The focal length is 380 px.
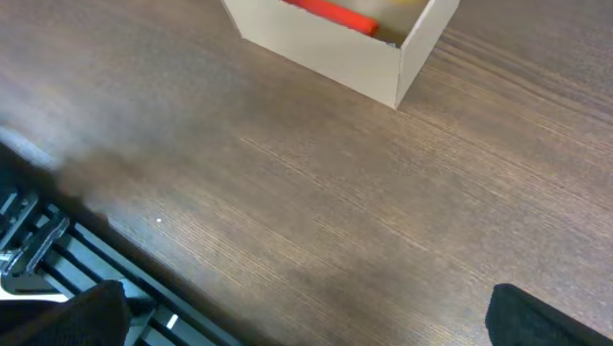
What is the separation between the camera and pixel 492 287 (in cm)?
31.2

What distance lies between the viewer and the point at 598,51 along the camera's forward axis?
0.35 metres

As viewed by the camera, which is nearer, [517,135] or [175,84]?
[517,135]

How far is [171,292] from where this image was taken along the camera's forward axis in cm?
34.3

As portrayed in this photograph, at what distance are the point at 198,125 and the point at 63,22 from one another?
254 mm

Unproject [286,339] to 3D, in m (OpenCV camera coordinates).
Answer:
(-0.017, 0.144, 0.330)

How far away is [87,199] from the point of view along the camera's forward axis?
1.316ft

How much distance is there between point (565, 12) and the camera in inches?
14.27

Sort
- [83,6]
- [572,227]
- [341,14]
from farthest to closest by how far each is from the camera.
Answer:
[83,6] → [341,14] → [572,227]

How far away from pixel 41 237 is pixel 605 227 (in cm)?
51.0

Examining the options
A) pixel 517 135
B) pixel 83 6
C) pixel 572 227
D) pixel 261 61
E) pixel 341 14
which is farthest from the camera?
pixel 83 6

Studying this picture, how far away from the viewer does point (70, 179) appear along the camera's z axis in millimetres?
412

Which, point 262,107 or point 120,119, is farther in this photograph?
point 120,119

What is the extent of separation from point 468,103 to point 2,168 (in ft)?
1.57

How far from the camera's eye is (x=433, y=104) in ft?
1.19

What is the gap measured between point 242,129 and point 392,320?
22.9cm

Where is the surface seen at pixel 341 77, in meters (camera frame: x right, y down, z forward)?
(0.035, -0.095, 0.372)

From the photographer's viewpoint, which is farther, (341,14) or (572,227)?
(341,14)

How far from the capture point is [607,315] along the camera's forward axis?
0.959ft

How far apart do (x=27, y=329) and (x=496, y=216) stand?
1.099ft

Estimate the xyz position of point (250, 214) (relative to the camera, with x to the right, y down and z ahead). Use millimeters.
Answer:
(-53, 40, 365)

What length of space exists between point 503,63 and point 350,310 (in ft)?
0.90

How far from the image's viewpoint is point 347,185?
356 millimetres
